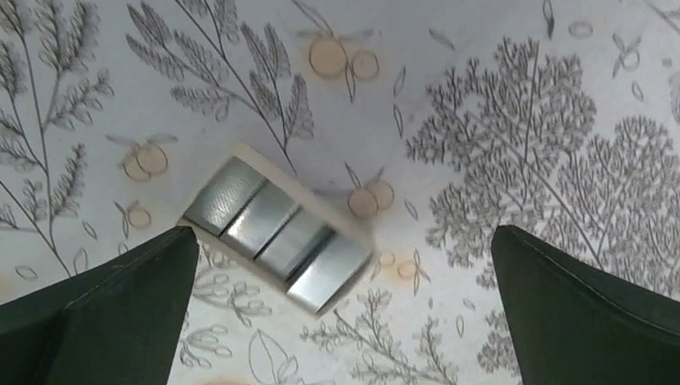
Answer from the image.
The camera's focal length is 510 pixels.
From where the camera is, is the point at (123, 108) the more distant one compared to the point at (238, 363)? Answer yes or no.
No
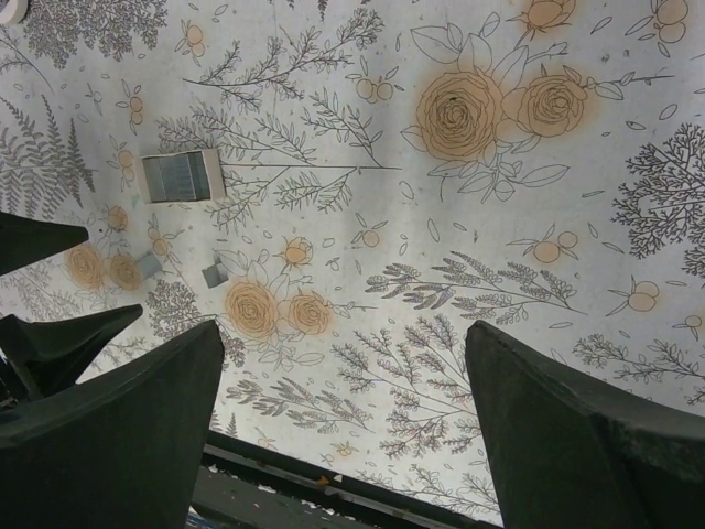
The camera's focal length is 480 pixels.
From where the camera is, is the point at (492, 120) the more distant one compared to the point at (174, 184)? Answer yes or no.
No
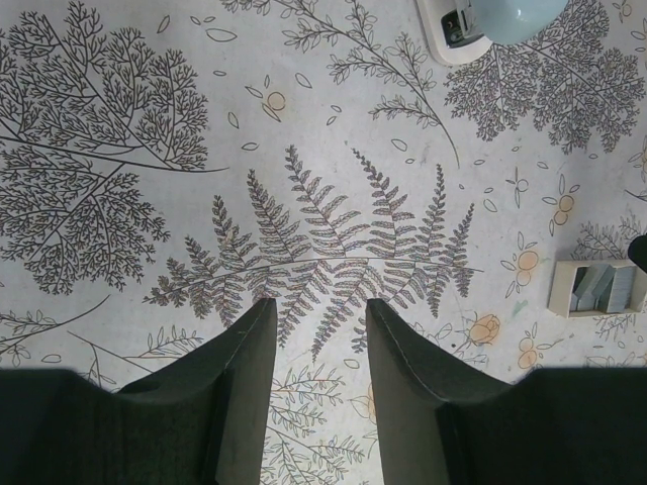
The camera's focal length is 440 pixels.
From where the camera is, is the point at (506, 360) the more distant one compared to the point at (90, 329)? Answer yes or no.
Yes
